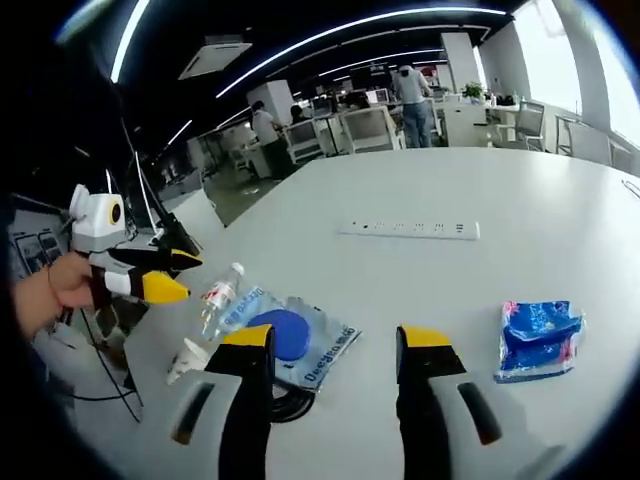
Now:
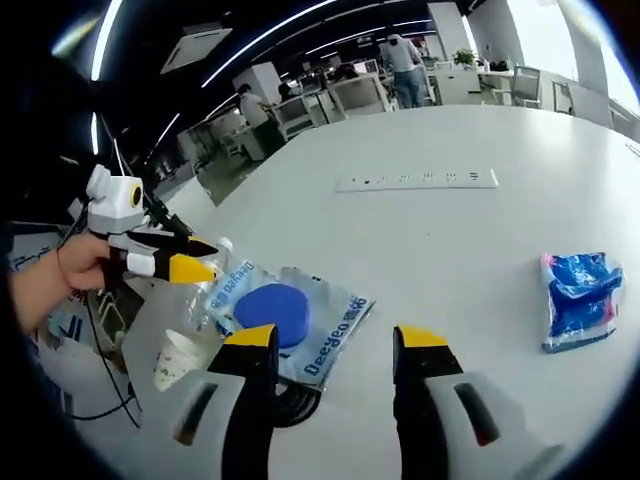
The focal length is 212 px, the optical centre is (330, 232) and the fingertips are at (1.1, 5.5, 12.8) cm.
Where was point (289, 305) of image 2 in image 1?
[293, 328]
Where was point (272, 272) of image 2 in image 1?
[279, 299]
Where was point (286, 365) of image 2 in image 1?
[290, 373]
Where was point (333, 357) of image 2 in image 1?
[327, 369]
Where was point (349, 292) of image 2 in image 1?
[342, 322]
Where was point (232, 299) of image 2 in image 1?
[244, 319]
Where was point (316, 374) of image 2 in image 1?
[313, 381]
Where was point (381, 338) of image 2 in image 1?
[366, 359]
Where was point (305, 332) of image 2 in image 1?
[305, 350]
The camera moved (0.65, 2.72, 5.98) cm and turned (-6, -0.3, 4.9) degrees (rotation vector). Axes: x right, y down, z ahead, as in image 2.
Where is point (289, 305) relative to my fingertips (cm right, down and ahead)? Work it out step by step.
Match in image 1: (293, 328)
Lens distortion: too large to triangulate
Estimated depth ≈ 21.7 cm
Right of the camera ≈ -4.5 cm
Down from the camera ≈ 7.9 cm
Offset = (right, down, depth) - fingertips = (-4.5, 7.9, 21.7) - (1.1, 5.5, 12.8) = (-5.6, 2.4, 8.9) cm
Is that point where the fingertips would close? no
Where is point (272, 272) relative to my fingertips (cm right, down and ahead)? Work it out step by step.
Match in image 1: (279, 299)
Lens distortion: small
With the camera's turn undone = (279, 299) rotated by (6, 0.3, -4.9) degrees = (286, 279)
Shift in x = 286 - 272 = 14 px
Pixels from centre = 286 - 330 = -44 px
Depth = (focal length × move right - pixels from centre × move ahead) / shift = (212 × 0.65 - (-44) × 5.98) / 14 = (137.8 - (-263.12)) / 14 = 400.92 / 14 = 28.6 cm
Right of the camera ≈ -8.2 cm
Down from the camera ≈ 5.6 cm
Offset = (right, down, depth) - fingertips = (-8.2, 5.6, 28.6) - (1.1, 5.5, 12.8) = (-9.3, 0.1, 15.8) cm
Is that point where the fingertips would close? no
